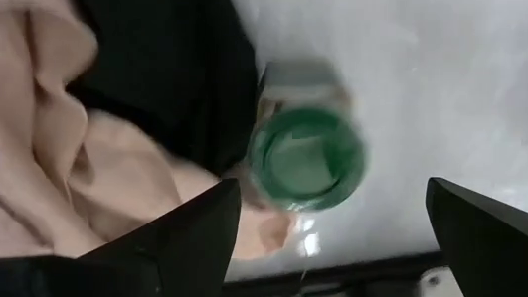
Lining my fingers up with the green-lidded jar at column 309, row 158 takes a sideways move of 9 mm left.
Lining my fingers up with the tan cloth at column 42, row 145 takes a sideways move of 150 mm left.
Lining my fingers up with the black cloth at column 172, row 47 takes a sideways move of 78 mm left.
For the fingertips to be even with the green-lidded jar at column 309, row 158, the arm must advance 20 mm.
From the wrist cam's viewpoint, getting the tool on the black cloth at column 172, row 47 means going up.
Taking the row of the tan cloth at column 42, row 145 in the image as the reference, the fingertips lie below it.
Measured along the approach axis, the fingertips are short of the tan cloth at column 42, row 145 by 61 mm.
